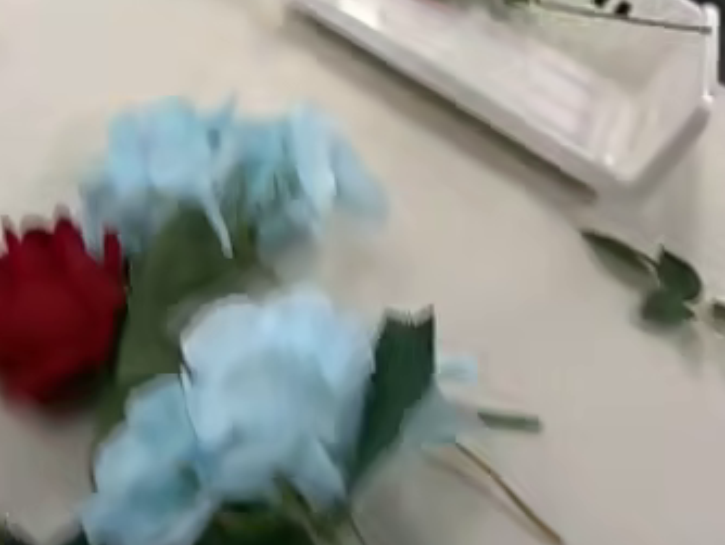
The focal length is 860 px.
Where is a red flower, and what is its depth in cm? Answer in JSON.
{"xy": [40, 318], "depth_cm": 35.2}
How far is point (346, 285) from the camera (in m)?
0.519
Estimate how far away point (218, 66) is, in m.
0.623
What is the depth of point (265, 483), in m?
0.309
